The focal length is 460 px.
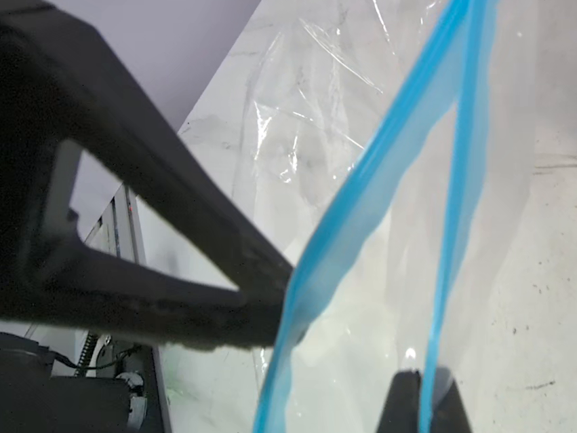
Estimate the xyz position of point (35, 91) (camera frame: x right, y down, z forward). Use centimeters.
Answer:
(-4.6, -2.4, 10.2)

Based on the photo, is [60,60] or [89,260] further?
[89,260]

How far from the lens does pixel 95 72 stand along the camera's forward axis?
0.342ft

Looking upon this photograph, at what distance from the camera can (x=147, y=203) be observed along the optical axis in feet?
0.345

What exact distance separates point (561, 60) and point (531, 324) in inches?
4.96

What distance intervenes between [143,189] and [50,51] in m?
0.030

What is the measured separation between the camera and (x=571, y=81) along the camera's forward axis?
19.7 cm

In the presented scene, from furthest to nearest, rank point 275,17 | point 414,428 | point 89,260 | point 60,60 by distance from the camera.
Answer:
point 275,17 → point 89,260 → point 60,60 → point 414,428

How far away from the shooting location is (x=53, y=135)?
105 mm

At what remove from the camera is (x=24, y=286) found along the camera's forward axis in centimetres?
12.5

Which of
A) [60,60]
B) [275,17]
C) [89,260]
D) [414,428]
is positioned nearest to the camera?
[414,428]

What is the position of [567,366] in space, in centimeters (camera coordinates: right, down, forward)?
(11.4, 5.9, 17.6)

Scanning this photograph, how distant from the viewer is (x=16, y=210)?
0.116 metres

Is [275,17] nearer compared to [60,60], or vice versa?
[60,60]

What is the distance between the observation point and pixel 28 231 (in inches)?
4.63

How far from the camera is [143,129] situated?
0.104 metres

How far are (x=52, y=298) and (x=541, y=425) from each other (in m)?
0.174

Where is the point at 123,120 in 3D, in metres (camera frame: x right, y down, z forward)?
(-0.031, -0.019, 0.102)

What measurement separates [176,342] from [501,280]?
15.2cm

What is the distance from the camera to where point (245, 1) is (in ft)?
1.899

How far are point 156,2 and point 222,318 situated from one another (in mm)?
529

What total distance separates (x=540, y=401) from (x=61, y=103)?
0.629 ft
